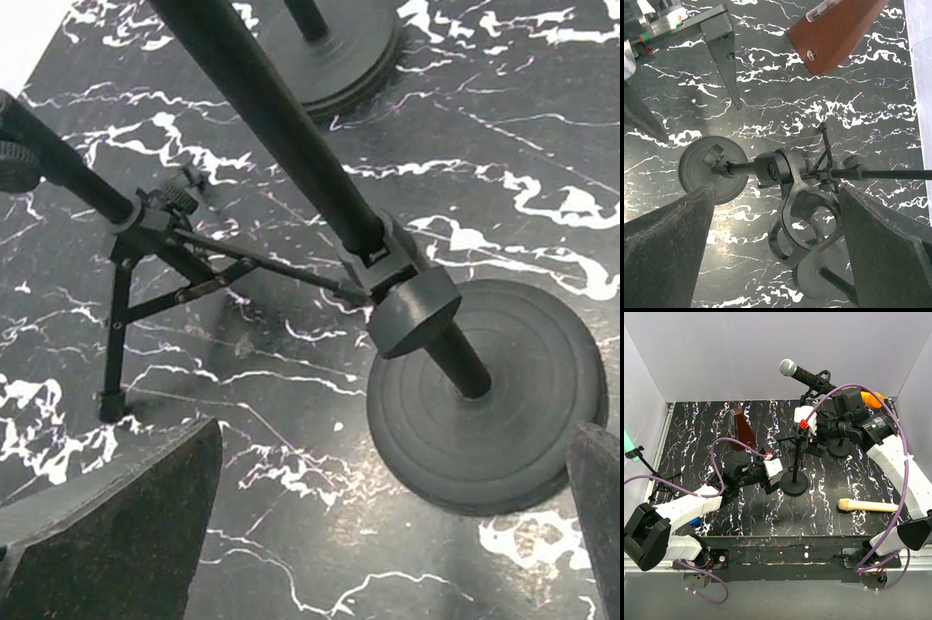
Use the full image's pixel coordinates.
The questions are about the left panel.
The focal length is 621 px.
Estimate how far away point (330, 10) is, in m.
0.42
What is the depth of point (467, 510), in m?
0.28
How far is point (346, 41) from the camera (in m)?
0.40
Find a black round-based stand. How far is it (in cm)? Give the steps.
Location: (516, 411)
Opposite edges: (401, 480), (581, 323)
Apparent size = sqrt((581 - 401)^2 + (480 - 323)^2) = 239 px
Physical size: about 11.2 cm
Distance from the camera = focal length * physical size / apparent size = 621 * 11.2 / 239 = 29.1 cm
